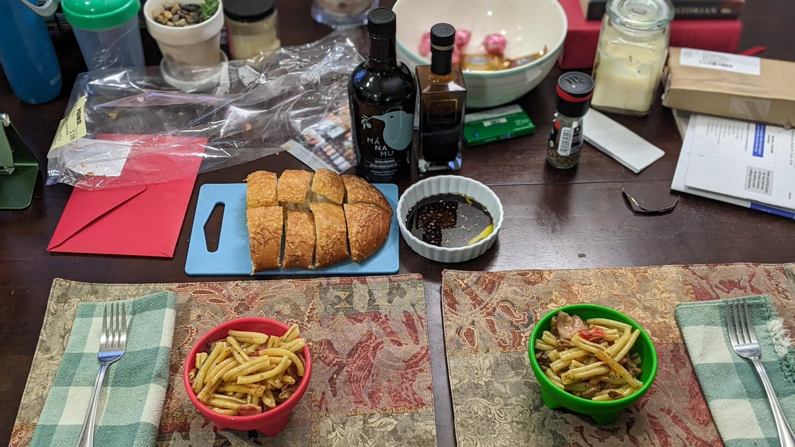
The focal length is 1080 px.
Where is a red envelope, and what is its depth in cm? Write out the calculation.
Location: (134, 202)
Endpoints: (47, 249), (206, 142)
Apparent size = √((206 - 47)² + (249 - 142)²) = 192 px
True size ≈ 25.8 cm
Depth = focal length · true size / apparent size = 1080 · 25.8 / 192 = 145.1 cm
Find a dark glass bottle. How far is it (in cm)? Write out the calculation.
Location: (381, 105)
Endpoints: (381, 8), (383, 181)
Apparent size = √((383 - 381)² + (181 - 8)²) = 173 px
True size ≈ 22.5 cm
Depth = focal length · true size / apparent size = 1080 · 22.5 / 173 = 140.5 cm
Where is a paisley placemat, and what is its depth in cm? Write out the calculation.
Location: (334, 332)
Endpoints: (39, 344), (430, 363)
Apparent size = √((430 - 39)² + (363 - 344)²) = 391 px
True size ≈ 46.7 cm
Depth = focal length · true size / apparent size = 1080 · 46.7 / 391 = 129.0 cm
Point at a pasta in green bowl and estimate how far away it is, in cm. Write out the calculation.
Location: (591, 359)
Endpoints: (531, 339), (653, 380)
Apparent size = √((653 - 531)² + (380 - 339)²) = 129 px
True size ≈ 14.3 cm
Depth = focal length · true size / apparent size = 1080 · 14.3 / 129 = 119.7 cm
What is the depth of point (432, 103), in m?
1.432
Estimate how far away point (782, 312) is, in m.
1.322
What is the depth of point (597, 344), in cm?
120.5
